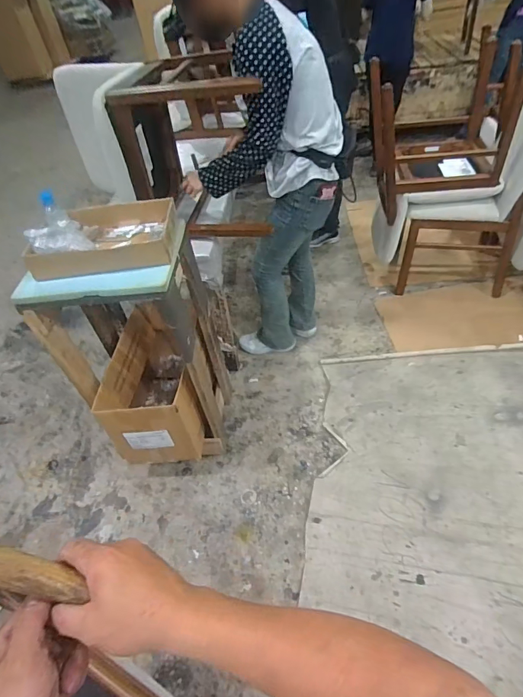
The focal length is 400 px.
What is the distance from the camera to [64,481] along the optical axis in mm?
1592

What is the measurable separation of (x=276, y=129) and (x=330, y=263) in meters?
1.325

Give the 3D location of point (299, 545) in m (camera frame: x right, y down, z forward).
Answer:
(0.127, 0.659, 1.320)

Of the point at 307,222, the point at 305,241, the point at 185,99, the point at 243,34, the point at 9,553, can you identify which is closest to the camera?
the point at 9,553

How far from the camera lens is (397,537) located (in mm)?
1300

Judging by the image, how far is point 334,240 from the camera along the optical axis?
260.6cm

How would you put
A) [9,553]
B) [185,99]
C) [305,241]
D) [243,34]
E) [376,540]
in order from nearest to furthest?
[9,553] < [243,34] < [376,540] < [305,241] < [185,99]

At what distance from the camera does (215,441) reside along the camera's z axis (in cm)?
150.4

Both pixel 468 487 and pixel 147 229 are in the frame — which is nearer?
pixel 147 229

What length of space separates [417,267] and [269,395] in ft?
3.653

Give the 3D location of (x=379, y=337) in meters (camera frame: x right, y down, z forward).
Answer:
(0.588, -0.051, 1.982)

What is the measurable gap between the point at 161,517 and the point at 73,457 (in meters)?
0.489

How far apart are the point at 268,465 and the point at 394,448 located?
1.619ft

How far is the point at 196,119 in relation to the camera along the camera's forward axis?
85.46 inches

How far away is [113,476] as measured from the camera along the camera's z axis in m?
1.595

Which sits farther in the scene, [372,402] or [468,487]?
[372,402]

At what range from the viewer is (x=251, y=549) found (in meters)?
1.327

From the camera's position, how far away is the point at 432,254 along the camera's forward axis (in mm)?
2194

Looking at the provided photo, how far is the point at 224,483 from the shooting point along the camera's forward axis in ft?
4.990

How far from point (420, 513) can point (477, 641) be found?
1.229ft

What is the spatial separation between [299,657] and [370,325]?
1.868 meters

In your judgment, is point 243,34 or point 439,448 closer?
point 243,34

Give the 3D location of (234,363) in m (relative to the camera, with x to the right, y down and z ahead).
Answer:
(-0.124, 0.070, 1.848)
